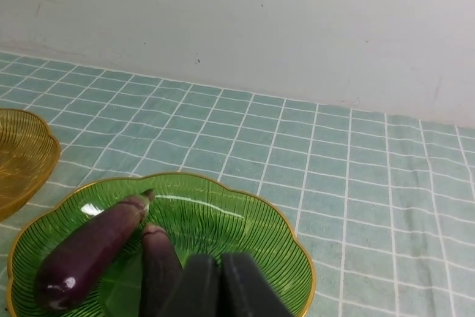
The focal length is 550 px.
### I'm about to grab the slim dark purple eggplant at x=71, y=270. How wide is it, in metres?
Looks like 0.042 metres.

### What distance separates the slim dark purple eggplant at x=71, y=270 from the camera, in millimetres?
Estimated at 436 millimetres.

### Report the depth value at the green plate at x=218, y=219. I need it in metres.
Its depth is about 0.538 metres.

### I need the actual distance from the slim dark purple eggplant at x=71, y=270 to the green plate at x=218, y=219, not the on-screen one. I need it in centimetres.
It comes to 15.8 centimetres.

